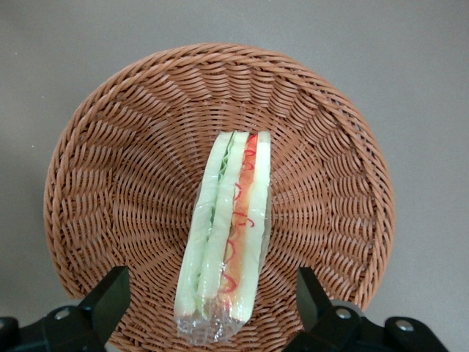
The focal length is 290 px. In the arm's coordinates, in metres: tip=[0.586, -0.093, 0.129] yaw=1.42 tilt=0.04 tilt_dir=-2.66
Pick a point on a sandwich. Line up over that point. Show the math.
Sandwich: pixel (228, 235)
Going straight down, the gripper lands at: (216, 264)
Offset right in the picture ≈ 0.007 m
Offset up in the picture ≈ 0.015 m
Picture right, in the arm's axes = (cos(yaw), sin(yaw)) = (cos(1.42), sin(1.42)) = (0.150, 0.989)
Picture up, in the arm's axes = (-sin(yaw), cos(yaw)) = (-0.989, 0.150)
Move = offset right × picture right + offset up × picture up = 0.007 × (0.150, 0.989) + 0.015 × (-0.989, 0.150) = (-0.014, 0.009) m
New position = tip + move = (0.586, -0.093) + (-0.014, 0.009) = (0.572, -0.084) m
Distance to move = √((-0.014)² + 0.009²) = 0.017 m
Lined up already (within 0.02 m)? 0.017 < 0.02, so yes
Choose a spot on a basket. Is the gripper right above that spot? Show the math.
Basket: pixel (133, 147)
Going straight down, the gripper lands at: (216, 264)
Offset right in the picture ≈ -0.088 m
Offset up in the picture ≈ 0.070 m
Picture right, in the arm's axes = (cos(yaw), sin(yaw)) = (cos(1.42), sin(1.42)) = (0.150, 0.989)
Picture up, in the arm's axes = (-sin(yaw), cos(yaw)) = (-0.989, 0.150)
Move = offset right × picture right + offset up × picture up = -0.088 × (0.150, 0.989) + 0.070 × (-0.989, 0.150) = (-0.082, -0.077) m
New position = tip + move = (0.586, -0.093) + (-0.082, -0.077) = (0.504, -0.170) m
Distance to move = √((-0.082)² + (-0.077)²) = 0.112 m
Lined up (within 0.02 m)? 0.112 ≥ 0.02, so no
